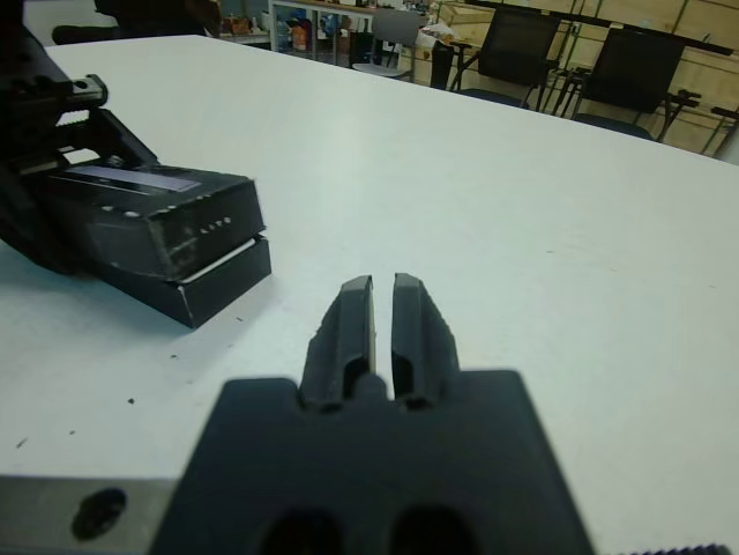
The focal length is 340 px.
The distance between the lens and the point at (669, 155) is 42.1 centimeters.
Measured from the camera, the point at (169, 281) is 13.1 centimeters away.
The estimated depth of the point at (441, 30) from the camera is 227.2 centimeters.
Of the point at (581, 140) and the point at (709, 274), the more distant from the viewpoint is the point at (581, 140).
